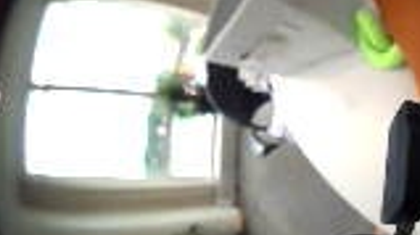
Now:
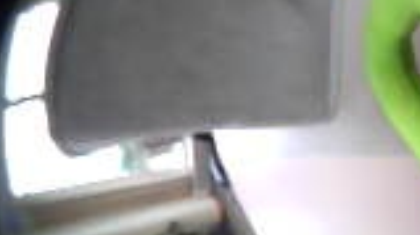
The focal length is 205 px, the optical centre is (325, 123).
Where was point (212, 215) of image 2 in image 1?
[233, 224]
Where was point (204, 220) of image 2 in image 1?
[225, 228]
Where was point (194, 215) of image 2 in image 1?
[215, 221]
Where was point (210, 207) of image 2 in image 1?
[232, 216]
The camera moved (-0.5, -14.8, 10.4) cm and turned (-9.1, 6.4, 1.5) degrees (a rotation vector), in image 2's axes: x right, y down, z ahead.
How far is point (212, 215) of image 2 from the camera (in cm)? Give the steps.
In image 1: (233, 224)
Lens distortion: too large to triangulate
Depth by eye ≈ 167.8 cm
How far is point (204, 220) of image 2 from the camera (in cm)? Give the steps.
In image 1: (225, 228)
Lens distortion: too large to triangulate
Depth by eye ≈ 161.4 cm
